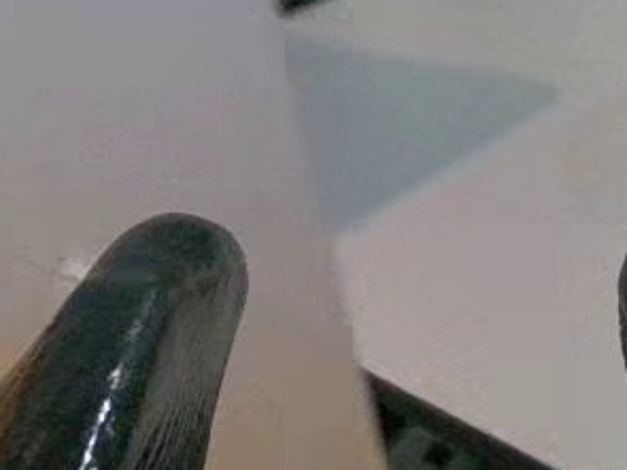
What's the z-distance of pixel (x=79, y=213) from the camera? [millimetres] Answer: 158 mm.
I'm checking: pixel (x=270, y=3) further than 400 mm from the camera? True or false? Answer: False.
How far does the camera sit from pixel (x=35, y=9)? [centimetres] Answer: 14.3 cm.
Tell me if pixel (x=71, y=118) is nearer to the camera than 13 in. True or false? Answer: True.
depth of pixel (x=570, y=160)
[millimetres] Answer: 456 mm.
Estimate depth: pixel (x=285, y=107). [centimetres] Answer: 18.7 cm.
